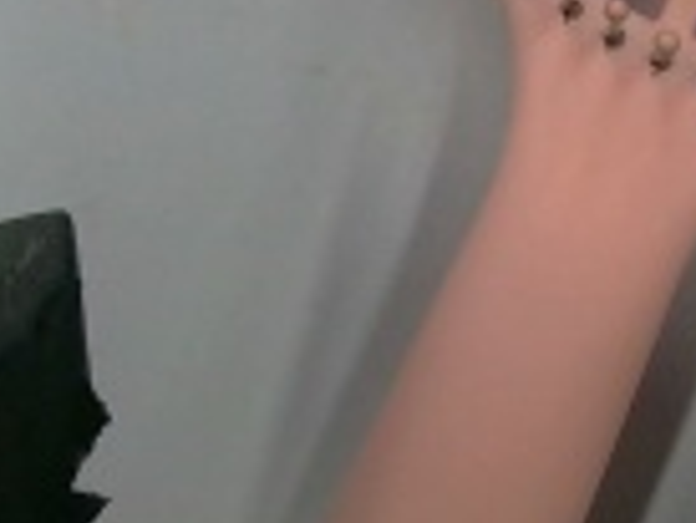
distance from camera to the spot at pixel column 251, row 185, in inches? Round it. Estimated at 5 inches.
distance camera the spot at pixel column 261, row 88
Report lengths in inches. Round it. 5 inches.
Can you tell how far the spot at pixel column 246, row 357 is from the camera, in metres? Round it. About 0.14 metres.
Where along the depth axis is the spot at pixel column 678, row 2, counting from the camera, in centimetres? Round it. Around 11 centimetres.
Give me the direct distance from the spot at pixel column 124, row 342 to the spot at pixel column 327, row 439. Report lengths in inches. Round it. They're about 1 inch apart.
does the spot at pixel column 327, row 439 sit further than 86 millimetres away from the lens Yes.
